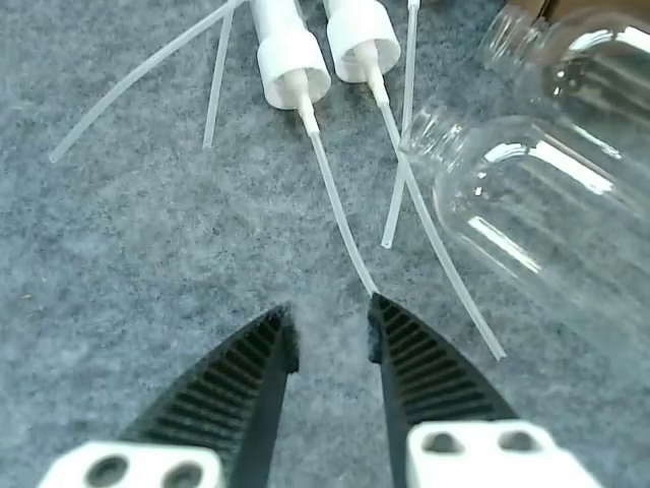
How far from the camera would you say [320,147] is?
6.25 inches

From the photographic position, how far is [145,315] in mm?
152

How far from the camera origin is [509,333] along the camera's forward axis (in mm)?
140

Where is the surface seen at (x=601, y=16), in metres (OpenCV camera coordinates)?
(0.081, -0.065, 0.132)

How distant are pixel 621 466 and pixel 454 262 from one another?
7.3cm

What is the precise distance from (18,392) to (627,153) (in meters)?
0.212

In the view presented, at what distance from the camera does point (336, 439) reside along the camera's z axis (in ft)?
0.455

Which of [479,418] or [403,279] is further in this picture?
[403,279]

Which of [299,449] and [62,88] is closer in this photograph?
[299,449]

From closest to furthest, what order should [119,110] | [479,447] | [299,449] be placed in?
[479,447] < [299,449] < [119,110]

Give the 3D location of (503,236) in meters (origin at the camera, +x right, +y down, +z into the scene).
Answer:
(0.057, -0.002, 0.146)

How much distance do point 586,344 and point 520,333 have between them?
1.9 cm

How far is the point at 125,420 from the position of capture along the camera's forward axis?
146mm

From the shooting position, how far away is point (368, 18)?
5.82 inches

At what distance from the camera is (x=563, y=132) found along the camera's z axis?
0.150 m

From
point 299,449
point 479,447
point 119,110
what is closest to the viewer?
point 479,447

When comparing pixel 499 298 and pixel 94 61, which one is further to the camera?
pixel 94 61

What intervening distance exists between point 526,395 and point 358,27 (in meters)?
0.125

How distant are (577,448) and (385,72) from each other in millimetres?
133

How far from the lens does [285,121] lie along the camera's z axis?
0.163m

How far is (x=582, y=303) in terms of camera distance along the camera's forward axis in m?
0.140

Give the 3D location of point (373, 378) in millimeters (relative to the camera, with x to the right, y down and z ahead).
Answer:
(15, 42, 141)

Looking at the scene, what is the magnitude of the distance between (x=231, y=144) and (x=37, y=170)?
0.237 ft
